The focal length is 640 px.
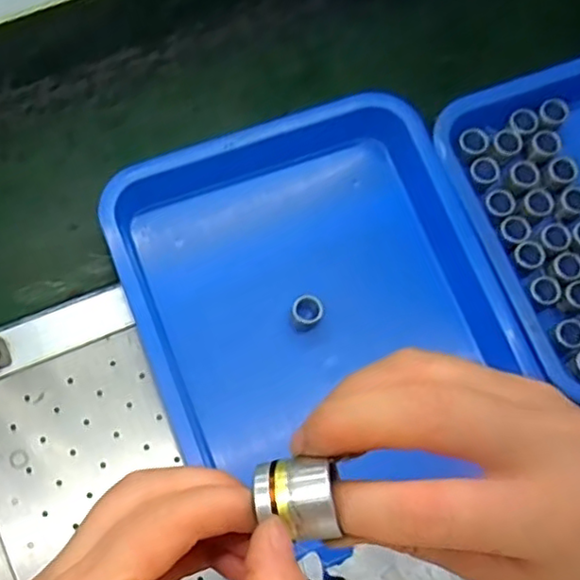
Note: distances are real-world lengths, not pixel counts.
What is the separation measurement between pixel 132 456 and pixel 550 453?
15.72 inches

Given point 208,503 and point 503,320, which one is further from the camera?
point 503,320

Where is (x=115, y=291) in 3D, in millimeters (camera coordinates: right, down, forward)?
(-153, 2, 551)

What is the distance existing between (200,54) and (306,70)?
4.10 inches

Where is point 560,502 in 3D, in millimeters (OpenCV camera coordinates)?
(68, 55, 170)

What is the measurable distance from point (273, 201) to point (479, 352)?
225mm

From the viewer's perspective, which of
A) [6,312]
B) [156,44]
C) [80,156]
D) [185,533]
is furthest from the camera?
[156,44]

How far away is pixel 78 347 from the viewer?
1.758 feet

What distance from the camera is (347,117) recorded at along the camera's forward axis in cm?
62.5

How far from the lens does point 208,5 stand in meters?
0.695

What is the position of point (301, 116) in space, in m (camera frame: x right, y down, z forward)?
(0.005, -0.150, 0.628)

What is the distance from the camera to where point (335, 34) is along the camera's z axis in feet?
2.317

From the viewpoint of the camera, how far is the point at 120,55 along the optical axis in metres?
0.667

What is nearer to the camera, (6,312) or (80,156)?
(6,312)

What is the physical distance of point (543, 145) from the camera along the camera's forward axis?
65.6 cm

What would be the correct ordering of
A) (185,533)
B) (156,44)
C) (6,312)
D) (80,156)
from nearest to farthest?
(185,533) → (6,312) → (80,156) → (156,44)

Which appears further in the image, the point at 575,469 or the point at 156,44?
the point at 156,44

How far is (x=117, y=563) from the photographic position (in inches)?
6.13

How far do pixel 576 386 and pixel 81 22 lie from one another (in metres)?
0.572

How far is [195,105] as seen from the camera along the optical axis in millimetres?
655

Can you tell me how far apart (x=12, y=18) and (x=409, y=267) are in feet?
1.511

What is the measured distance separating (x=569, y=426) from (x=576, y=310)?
458mm

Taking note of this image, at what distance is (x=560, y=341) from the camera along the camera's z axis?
1.933 feet
